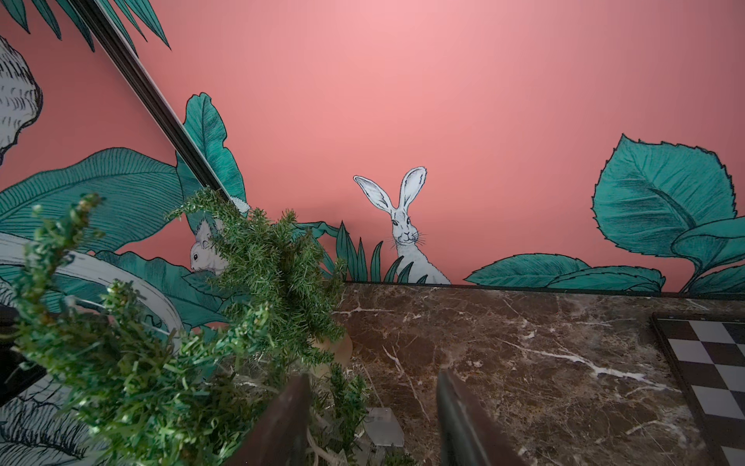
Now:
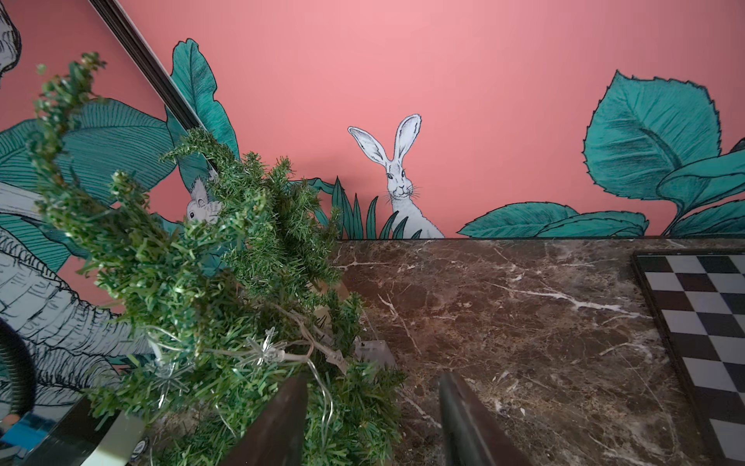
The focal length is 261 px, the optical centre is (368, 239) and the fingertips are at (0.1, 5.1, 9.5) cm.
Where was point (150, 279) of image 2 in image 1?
[137, 412]
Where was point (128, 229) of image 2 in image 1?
[119, 353]
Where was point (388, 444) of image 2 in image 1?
out of view
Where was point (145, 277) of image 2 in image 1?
[132, 410]
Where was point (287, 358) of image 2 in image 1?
out of view
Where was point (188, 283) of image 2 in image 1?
[179, 419]
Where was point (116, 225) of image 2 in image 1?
[105, 349]
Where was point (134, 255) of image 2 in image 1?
[121, 386]
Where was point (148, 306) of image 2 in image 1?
[133, 441]
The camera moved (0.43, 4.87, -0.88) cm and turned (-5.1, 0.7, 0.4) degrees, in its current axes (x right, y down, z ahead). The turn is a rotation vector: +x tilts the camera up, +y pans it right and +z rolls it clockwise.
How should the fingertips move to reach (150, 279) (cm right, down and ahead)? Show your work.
In image 1: (137, 412)
Lens distortion: small
With the camera's turn undone = (137, 412) rotated by (5.1, -0.7, -0.4) degrees = (145, 383)
Parallax in y = 383 - 279 = 104 px
Pixels from centre = 383 - 239 = 144 px
Depth = (focal length × move down - pixels from centre × move ahead) / parallax = (261 × 4.87 - 144 × (-0.88)) / 104 = (1271.07 - (-126.72)) / 104 = 1397.79 / 104 = 13.4 cm
Right of the camera ≈ -11.2 cm
Down from the camera ≈ 1.9 cm
From the fingertips = (right, down, depth) - fingertips = (-11.2, 1.9, 13.4) - (0.1, 5.1, 9.5) = (-11.3, -3.2, 3.9) cm
Between the fingers? no
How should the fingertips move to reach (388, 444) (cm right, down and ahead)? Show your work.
In image 1: out of view, so can't triangulate
Estimated depth ≈ 21.5 cm
Right of the camera ≈ 1.6 cm
Down from the camera ≈ 15.7 cm
From the fingertips = (right, down, depth) - fingertips = (1.6, 15.7, 21.5) - (0.1, 5.1, 9.5) = (1.5, 10.6, 12.0) cm
Between the fingers? no
